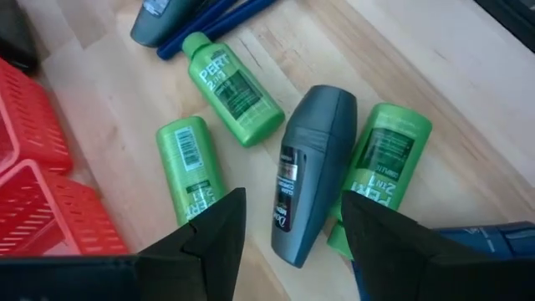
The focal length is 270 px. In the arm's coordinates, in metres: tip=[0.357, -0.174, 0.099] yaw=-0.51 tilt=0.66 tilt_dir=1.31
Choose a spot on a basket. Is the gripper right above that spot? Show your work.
Basket: at (42, 228)
Where the gripper would land: (303, 209)
Gap right in the picture ≈ -0.218 m
Gap up in the picture ≈ -0.011 m
Picture right, in the arm's axes = (cos(yaw), sin(yaw)) = (cos(-0.51), sin(-0.51)) = (0.873, -0.488)
Picture up, in the arm's axes = (-sin(yaw), cos(yaw)) = (0.488, 0.873)
Move = gap right × picture right + gap up × picture up = -0.218 × (0.873, -0.488) + (-0.011) × (0.488, 0.873) = (-0.196, 0.097) m
Goal = tip + move = (0.357, -0.174) + (-0.196, 0.097) = (0.161, -0.077) m
Distance to move = √((-0.196)² + 0.097²) = 0.219 m
Lined up (within 0.02 m)? 0.219 ≥ 0.02, so no
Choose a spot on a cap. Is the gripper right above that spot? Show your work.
Cap: at (197, 40)
Where the gripper would land: (303, 209)
Gap right in the picture ≈ -0.076 m
Gap up in the picture ≈ 0.127 m
Picture right, in the arm's axes = (cos(yaw), sin(yaw)) = (cos(-0.51), sin(-0.51)) = (0.873, -0.488)
Picture up, in the arm's axes = (-sin(yaw), cos(yaw)) = (0.488, 0.873)
Move = gap right × picture right + gap up × picture up = -0.076 × (0.873, -0.488) + 0.127 × (0.488, 0.873) = (-0.004, 0.148) m
Goal = tip + move = (0.357, -0.174) + (-0.004, 0.148) = (0.353, -0.026) m
Distance to move = √((-0.004)² + 0.148²) = 0.148 m
Lined up (within 0.02 m)? 0.148 ≥ 0.02, so no
